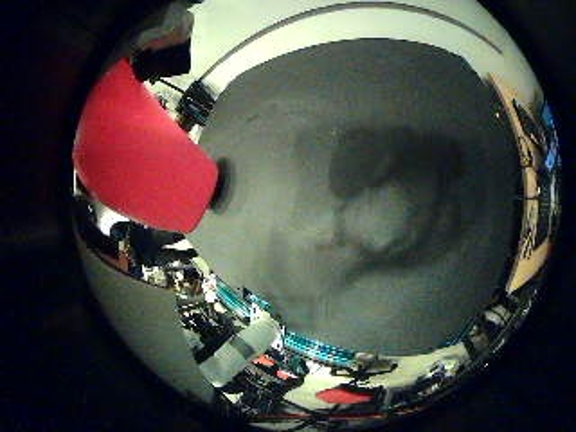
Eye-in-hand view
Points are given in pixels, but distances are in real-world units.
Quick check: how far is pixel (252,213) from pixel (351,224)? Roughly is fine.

Around 23 cm.

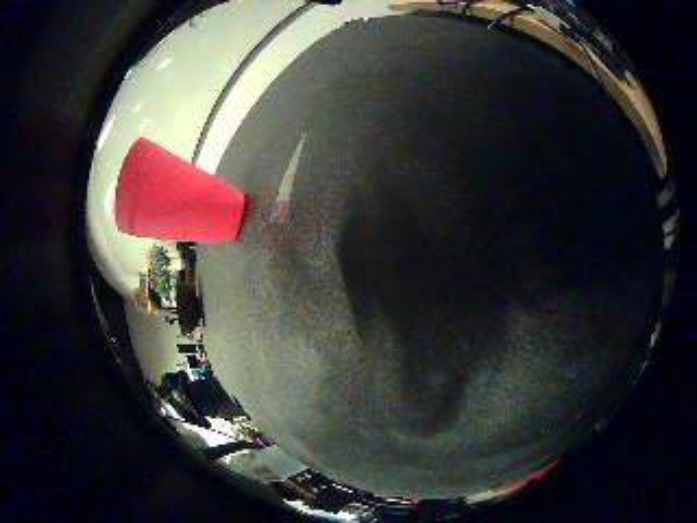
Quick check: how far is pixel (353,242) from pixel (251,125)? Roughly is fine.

Around 41 cm.

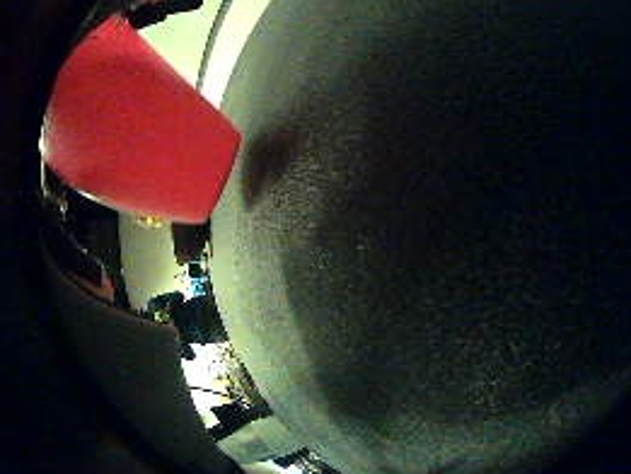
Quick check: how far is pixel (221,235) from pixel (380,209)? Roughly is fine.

Around 24 cm.

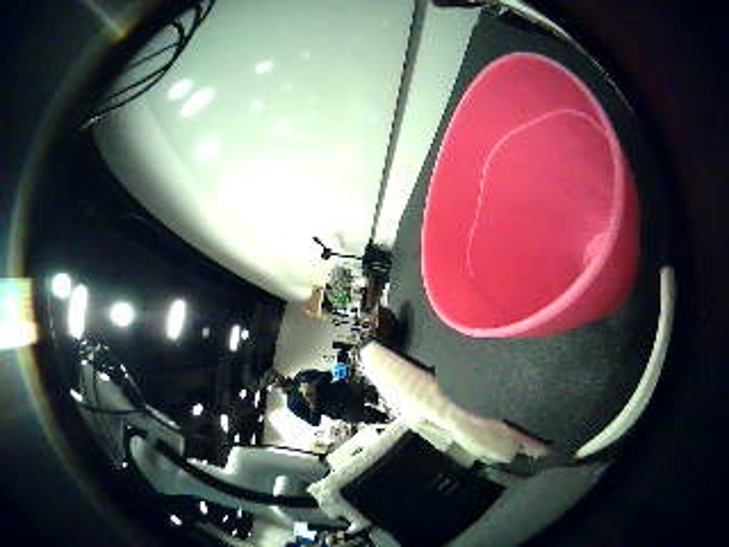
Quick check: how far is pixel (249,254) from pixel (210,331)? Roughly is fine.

Around 256 cm.

